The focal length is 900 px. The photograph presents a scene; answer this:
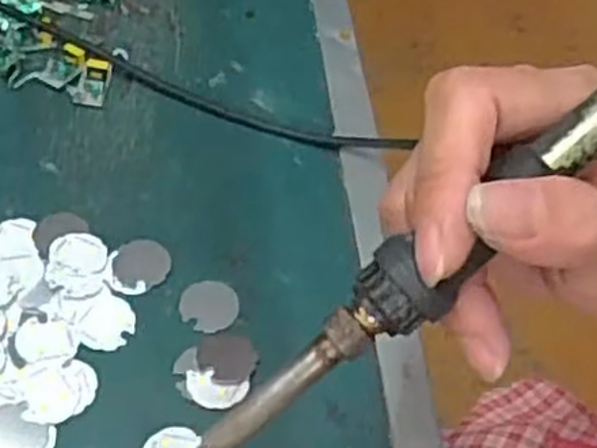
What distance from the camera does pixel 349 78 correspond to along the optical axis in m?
0.466

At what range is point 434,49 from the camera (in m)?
1.699

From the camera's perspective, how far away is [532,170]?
22.2 cm

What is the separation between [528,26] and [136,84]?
55.22 inches

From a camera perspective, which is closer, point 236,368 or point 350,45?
point 236,368

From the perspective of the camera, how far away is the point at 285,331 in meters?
0.375

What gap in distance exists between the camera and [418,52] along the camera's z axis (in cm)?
168.7

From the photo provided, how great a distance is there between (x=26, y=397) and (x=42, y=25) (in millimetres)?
203

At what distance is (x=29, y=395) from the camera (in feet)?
1.137

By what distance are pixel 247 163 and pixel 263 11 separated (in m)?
0.109

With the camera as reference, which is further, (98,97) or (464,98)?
(98,97)

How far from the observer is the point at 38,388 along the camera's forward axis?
348mm

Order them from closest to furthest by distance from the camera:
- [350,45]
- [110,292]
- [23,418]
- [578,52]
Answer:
[23,418] → [110,292] → [350,45] → [578,52]

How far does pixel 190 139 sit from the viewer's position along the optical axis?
0.438m

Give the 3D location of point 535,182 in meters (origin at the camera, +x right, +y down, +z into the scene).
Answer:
(0.056, -0.010, 0.216)

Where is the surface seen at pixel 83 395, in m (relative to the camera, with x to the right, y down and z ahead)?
(-0.085, 0.067, 0.353)

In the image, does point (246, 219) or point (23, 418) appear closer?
point (23, 418)

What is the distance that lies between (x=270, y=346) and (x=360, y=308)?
14.7 centimetres

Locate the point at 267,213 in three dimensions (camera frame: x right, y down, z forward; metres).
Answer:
(-0.014, -0.005, 0.413)

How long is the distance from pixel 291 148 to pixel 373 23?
1.322 metres

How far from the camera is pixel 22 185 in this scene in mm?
411

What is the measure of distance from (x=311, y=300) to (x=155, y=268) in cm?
6.9

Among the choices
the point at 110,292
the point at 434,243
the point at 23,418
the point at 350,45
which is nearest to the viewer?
the point at 434,243
